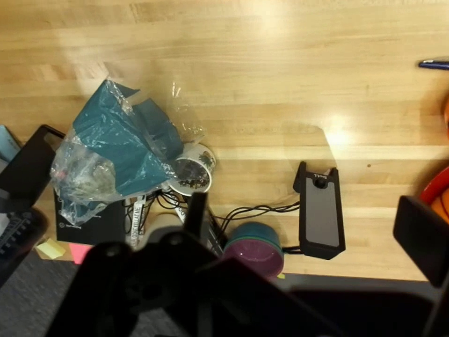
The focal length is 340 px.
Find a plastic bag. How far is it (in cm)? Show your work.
Pixel: (120, 149)
Edges: (70, 129), (159, 187)
Apparent size = √((159 - 70)² + (187 - 129)²) = 106 px
Physical size ≈ 14.5 cm
Depth = focal length × physical size / apparent size = 340 × 14.5 / 106 = 46.5 cm
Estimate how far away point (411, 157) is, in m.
0.56
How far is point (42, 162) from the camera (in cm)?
58.4
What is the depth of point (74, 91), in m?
0.57
